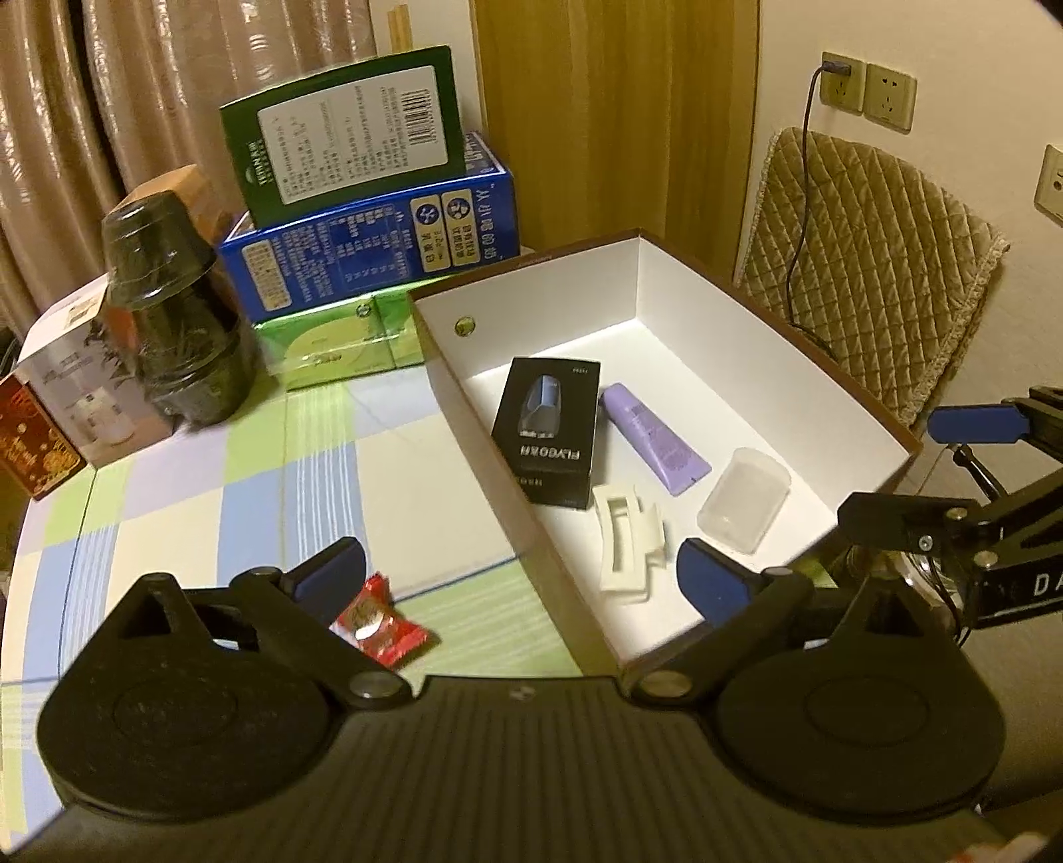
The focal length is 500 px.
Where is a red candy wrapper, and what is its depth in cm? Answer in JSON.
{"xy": [379, 621], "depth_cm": 30.4}
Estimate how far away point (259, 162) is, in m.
0.342
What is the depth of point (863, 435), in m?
0.295
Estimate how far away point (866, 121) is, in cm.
50.0
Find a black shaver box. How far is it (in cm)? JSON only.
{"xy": [549, 427], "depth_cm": 38.4}
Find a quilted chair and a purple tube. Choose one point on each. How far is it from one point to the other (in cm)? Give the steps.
Quilted chair: pixel (864, 278), depth ≈ 57.8 cm
Purple tube: pixel (652, 437), depth ≈ 40.6 cm
Offset across the image ≈ 45.3 cm
Depth offset = 57.8 - 40.6 = 17.2 cm
Total distance = √(offset across the image² + depth offset²) = √(45.3² + 17.2²) = 48.5 cm
